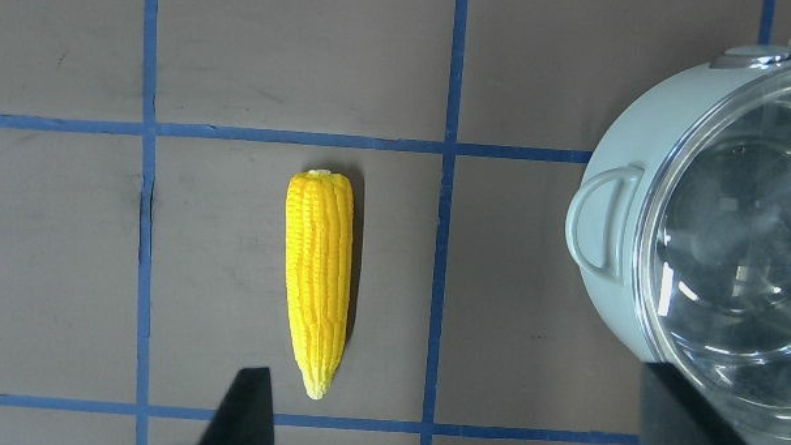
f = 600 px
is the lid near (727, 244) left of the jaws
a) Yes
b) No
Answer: b
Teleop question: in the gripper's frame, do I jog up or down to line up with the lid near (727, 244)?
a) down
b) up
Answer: a
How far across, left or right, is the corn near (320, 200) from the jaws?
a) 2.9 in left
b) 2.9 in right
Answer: a
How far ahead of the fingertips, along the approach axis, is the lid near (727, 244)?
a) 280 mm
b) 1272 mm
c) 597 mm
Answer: a
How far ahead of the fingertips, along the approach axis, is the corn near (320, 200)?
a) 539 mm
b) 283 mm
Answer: b
